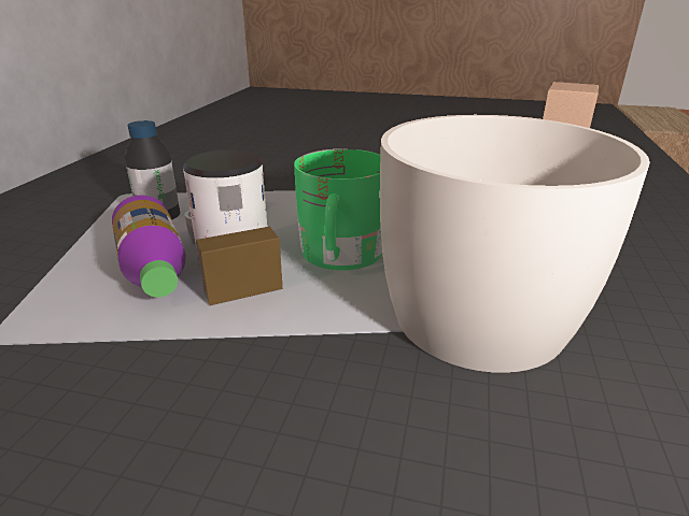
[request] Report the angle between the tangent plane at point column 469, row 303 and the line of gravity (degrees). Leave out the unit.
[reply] 7
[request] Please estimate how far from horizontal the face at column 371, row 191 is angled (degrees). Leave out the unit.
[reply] 90
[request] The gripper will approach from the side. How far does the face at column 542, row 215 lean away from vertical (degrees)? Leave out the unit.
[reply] 0
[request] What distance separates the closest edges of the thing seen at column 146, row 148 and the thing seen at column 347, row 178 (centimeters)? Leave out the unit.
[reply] 17.7
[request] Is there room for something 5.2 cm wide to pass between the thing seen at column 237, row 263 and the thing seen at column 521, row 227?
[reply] Yes.
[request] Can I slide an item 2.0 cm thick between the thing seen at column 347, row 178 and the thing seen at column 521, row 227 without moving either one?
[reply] Yes.
